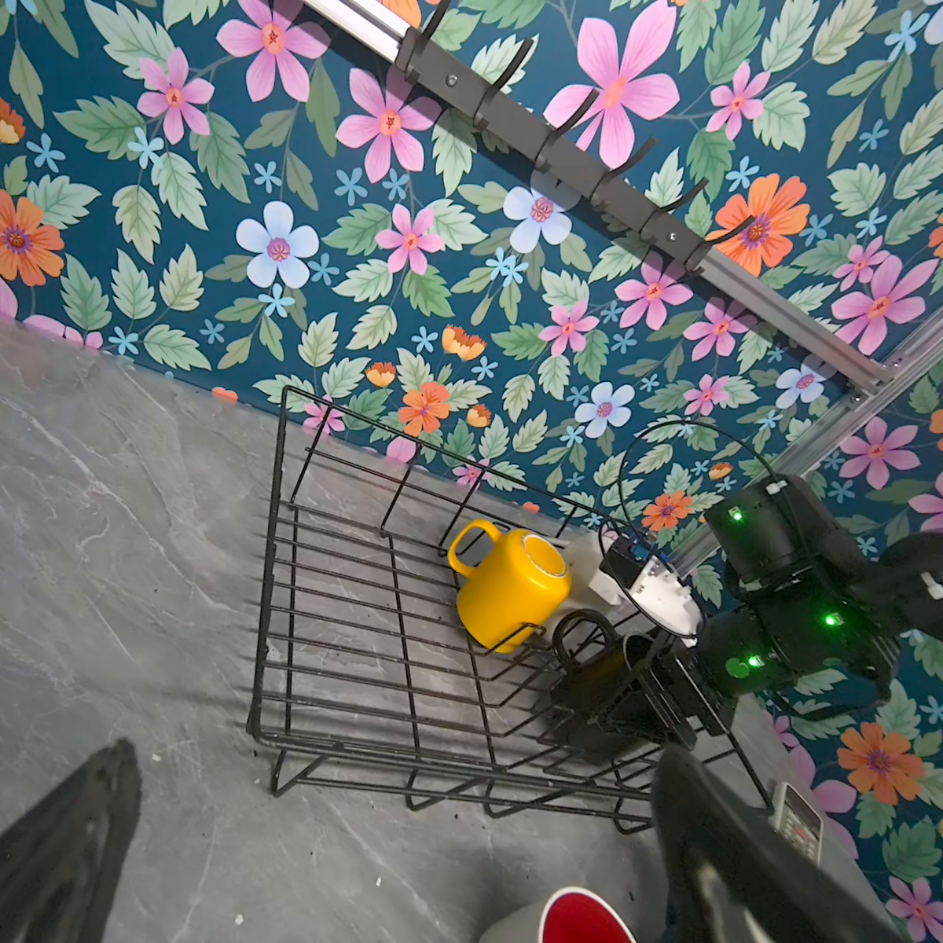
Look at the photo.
(1) How far should the hand move laterally to line up with the white mug at column 575, row 915, in m? Answer in JSON. Positive means right.
Solution: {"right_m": 0.12}
(2) So is the yellow mug at column 517, row 587 left of the fingers, or right of them? Answer in JSON.
Solution: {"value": "right"}
(3) fingers to the dish rack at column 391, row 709 how far
I need it in m. Answer in JSON.
Solution: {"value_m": 0.39}
(4) how far is the yellow mug at column 517, row 587 in front of gripper along the direction its pointing
I need it in m. Answer in JSON.
Solution: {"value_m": 0.33}
(5) Is the white mug at column 575, row 915 still farther away than 0.3 m along the line the tool tip is pointing? Answer in JSON.
Solution: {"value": false}
